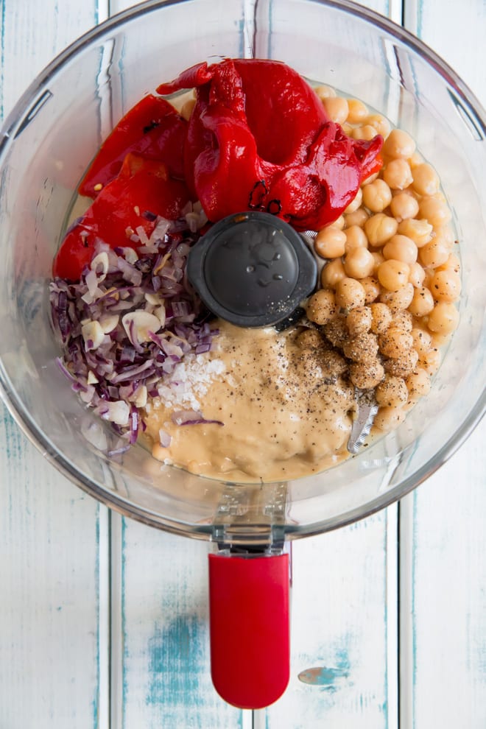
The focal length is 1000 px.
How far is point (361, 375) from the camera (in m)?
0.38
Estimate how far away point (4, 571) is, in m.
0.43
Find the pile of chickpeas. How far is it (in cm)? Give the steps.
Pixel: (389, 269)
Endpoints: (380, 115), (395, 425)
Span in pixels = √((395 − 380)² + (425 − 115)²) = 310 px
True span ≈ 12.0 cm
Depth = focal length × true span / span in pixels = 1000 × 12.0 / 310 = 38.7 cm
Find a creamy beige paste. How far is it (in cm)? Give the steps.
Pixel: (262, 411)
Endpoints: (153, 446), (347, 384)
Span in pixels = √((347 − 153)² + (446 − 384)²) = 204 px
True span ≈ 7.8 cm
Depth = focal length × true span / span in pixels = 1000 × 7.8 / 204 = 38.2 cm
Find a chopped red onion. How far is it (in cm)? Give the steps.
Pixel: (118, 345)
Endpoints: (111, 451), (164, 219)
Span in pixels = √((164 − 111)² + (451 − 219)²) = 238 px
True span ≈ 9.2 cm
Depth = focal length × true span / span in pixels = 1000 × 9.2 / 238 = 38.7 cm
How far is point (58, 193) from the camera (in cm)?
41.2
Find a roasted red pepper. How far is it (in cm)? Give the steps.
Pixel: (269, 145)
Endpoints: (161, 85), (353, 196)
Span in pixels = √((353 − 161)² + (196 − 85)²) = 222 px
True span ≈ 8.3 cm
Depth = focal length × true span / span in pixels = 1000 × 8.3 / 222 = 37.4 cm
